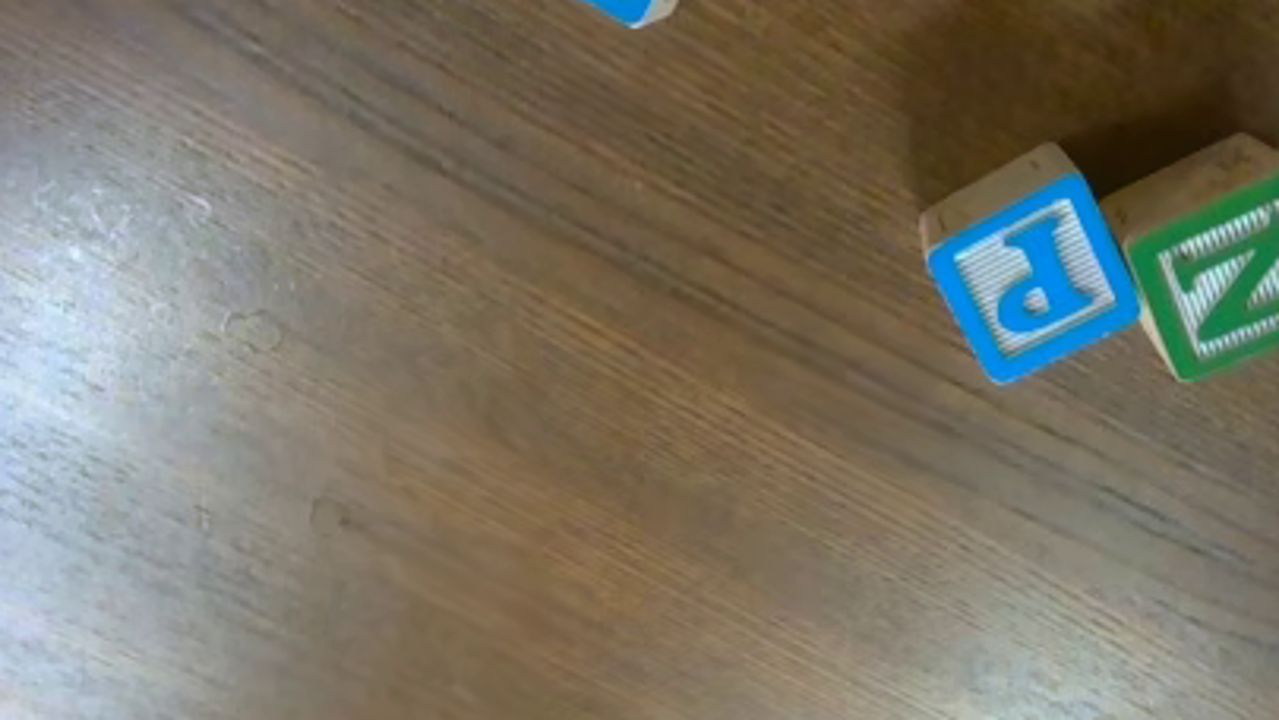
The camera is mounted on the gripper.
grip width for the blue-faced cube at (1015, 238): 3 centimeters
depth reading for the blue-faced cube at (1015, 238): 18 centimeters
